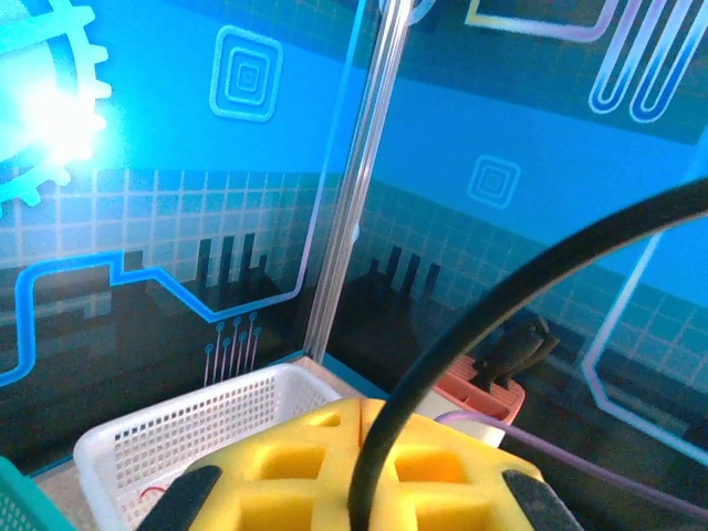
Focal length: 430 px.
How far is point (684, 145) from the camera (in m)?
0.55
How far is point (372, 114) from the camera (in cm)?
78.6
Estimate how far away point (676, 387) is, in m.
0.61
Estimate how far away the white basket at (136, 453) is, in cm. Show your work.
Real span ≈ 33.7 cm
Opposite edges: (85, 496), (291, 365)
Apparent span = √((291 - 85)² + (496 - 365)²) = 244 px
Distance = focal length · real span / apparent span = 430 · 33.7 / 244 = 59.4 cm
